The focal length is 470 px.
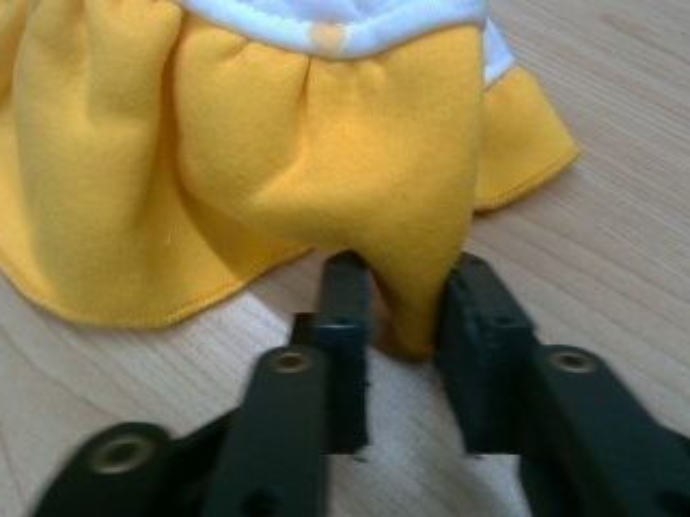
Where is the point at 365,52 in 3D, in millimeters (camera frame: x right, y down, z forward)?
(4, -35, 80)

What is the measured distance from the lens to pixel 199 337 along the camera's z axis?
114 millimetres

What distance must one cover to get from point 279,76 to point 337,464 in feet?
0.255

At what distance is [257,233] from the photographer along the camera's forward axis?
0.361 ft

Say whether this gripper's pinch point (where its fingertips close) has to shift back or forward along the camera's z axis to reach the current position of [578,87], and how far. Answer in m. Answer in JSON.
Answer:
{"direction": "forward", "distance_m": 0.043}

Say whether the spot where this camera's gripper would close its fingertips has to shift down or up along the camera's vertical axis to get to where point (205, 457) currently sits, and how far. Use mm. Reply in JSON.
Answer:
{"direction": "down", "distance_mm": 20}

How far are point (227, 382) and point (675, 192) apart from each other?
13.4 cm

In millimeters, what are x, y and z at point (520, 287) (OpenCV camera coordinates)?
(45, 7, 118)

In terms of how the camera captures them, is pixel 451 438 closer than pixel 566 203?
Yes

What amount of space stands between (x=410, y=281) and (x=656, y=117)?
0.387 feet

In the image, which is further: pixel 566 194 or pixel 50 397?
pixel 566 194

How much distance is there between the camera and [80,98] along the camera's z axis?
92mm

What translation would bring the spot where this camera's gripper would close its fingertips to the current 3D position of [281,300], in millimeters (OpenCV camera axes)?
(-29, 4, 7)

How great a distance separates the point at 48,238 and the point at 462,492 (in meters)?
0.100

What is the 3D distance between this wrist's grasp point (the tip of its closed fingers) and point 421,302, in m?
0.023

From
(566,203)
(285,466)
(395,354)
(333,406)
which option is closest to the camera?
(285,466)

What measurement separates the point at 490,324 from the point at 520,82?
0.092 m

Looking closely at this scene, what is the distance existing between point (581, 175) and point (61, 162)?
132 millimetres

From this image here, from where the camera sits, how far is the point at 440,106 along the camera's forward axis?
0.078 metres

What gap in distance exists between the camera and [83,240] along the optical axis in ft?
0.333

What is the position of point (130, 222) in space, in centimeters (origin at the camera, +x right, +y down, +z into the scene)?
(-4.4, -0.7, 9.7)

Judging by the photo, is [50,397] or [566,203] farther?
[566,203]

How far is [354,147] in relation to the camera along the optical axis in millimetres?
83

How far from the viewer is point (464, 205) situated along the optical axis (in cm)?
8.2

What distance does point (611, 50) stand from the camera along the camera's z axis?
0.164m

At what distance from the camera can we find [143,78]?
8.6 centimetres

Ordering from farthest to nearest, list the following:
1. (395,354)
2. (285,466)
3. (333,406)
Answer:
(395,354) → (333,406) → (285,466)
